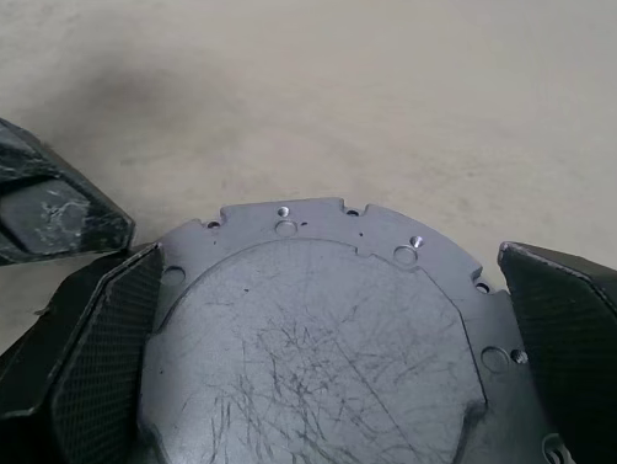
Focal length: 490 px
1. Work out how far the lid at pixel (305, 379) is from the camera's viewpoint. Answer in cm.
8.4
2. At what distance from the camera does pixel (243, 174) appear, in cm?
15.1
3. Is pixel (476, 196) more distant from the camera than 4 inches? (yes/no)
Yes.
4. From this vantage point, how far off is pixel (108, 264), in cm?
8.3
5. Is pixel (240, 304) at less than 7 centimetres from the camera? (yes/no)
No.
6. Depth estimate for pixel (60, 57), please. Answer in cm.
18.4
